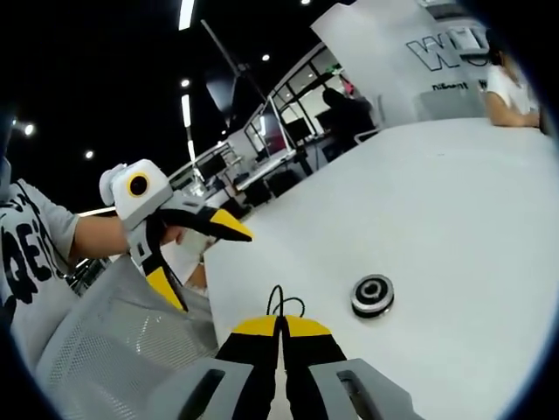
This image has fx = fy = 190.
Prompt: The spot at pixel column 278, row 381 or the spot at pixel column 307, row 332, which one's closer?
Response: the spot at pixel column 307, row 332

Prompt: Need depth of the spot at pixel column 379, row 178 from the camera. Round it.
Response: 37 centimeters

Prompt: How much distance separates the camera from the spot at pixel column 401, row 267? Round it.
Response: 17 centimeters

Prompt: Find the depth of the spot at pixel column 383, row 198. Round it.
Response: 30 centimeters

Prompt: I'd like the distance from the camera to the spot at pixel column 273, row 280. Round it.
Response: 26 centimeters

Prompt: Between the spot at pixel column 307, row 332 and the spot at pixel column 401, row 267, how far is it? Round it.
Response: 15 centimeters

